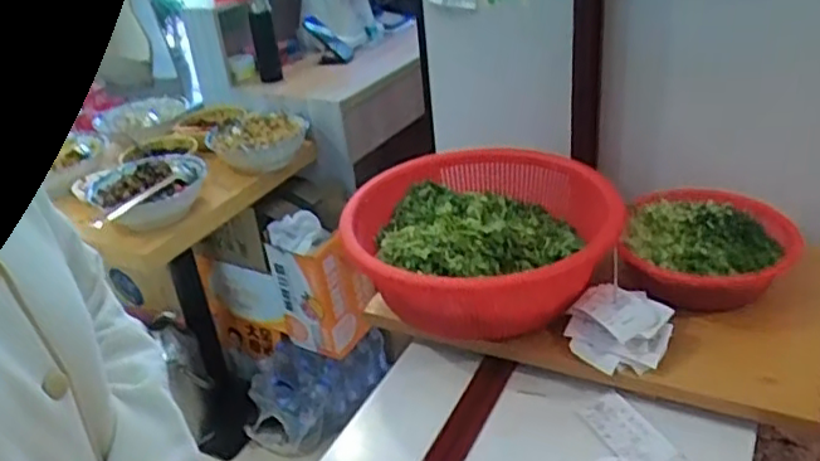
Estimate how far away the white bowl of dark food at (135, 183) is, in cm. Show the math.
Opposite edges: (74, 196), (207, 166)
Real size ≈ 25.8 cm
Apparent size = √((207 − 74)² + (196 − 166)²) = 136 px
Focal length ≈ 720 px
Distance from the camera = focal length × real size ÷ apparent size = 720 × 25.8 ÷ 136 = 136.6 cm
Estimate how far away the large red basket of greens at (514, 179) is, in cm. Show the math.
Opposite edges: (337, 228), (621, 228)
Real size ≈ 33.1 cm
Apparent size = 621 − 337 = 284 px
Distance from the camera = focal length × real size ÷ apparent size = 720 × 33.1 ÷ 284 = 83.9 cm
